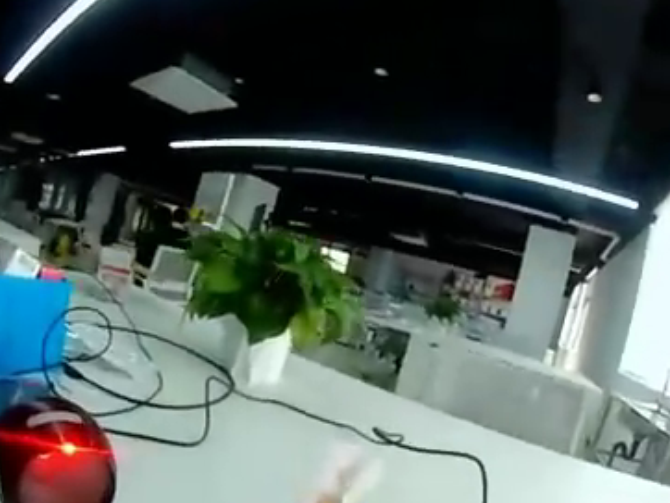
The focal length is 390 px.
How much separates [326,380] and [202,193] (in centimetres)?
516.9

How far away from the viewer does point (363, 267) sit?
5446mm

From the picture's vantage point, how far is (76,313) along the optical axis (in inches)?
32.61

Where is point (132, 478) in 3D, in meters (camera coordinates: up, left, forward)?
(-0.222, 0.215, 0.315)

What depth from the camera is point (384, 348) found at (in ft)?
13.498

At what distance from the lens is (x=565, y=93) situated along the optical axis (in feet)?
7.629

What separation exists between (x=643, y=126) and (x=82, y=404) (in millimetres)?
3363

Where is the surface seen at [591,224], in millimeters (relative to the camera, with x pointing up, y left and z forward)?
(472, -3203, 4213)

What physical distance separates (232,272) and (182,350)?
11.36 inches

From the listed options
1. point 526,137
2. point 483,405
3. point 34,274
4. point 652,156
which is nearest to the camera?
point 34,274

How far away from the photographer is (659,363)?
81.20 inches

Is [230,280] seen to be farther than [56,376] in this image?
Yes

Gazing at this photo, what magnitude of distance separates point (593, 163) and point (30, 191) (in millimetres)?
7139

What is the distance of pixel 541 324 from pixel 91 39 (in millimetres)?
6276

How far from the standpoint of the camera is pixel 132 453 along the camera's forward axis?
14.11 inches

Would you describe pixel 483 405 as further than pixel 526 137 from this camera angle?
No

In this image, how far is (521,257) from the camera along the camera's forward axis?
5008 mm

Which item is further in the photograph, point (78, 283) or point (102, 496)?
point (78, 283)

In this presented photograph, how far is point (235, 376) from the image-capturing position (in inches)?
29.25

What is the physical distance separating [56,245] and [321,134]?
394.7 cm

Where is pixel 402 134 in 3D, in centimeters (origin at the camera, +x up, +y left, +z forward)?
(122.4, -67.1, 387.7)

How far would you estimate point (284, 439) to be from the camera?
0.522 m

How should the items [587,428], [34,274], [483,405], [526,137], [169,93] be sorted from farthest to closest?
1. [169,93]
2. [526,137]
3. [587,428]
4. [483,405]
5. [34,274]
